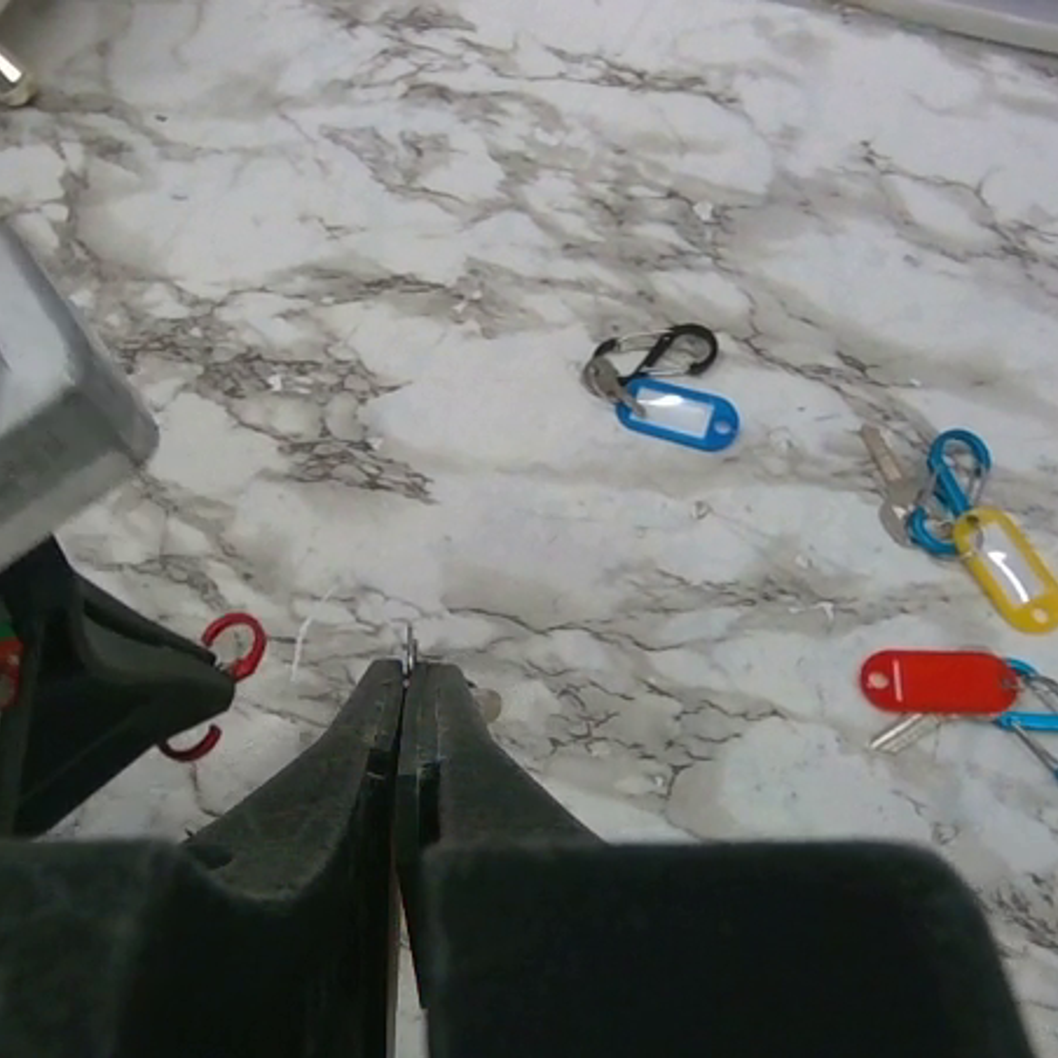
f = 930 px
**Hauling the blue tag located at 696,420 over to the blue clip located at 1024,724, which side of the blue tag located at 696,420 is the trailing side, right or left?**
left

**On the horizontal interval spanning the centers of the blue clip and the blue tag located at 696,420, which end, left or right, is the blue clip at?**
right

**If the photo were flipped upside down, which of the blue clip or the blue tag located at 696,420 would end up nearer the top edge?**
the blue clip

